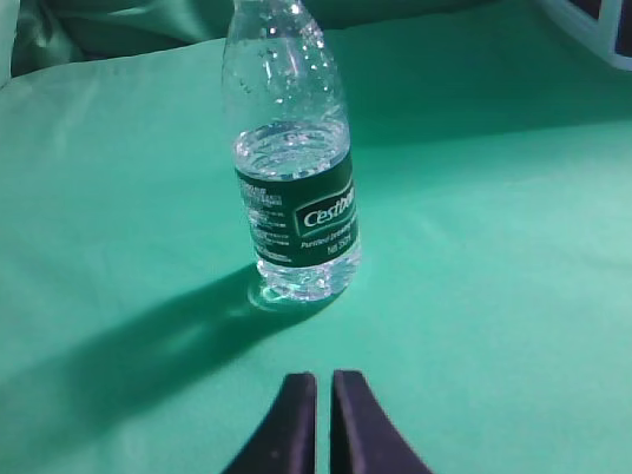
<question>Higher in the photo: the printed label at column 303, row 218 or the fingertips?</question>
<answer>the printed label at column 303, row 218</answer>
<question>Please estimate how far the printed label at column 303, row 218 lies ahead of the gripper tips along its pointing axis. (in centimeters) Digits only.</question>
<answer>16.5</answer>
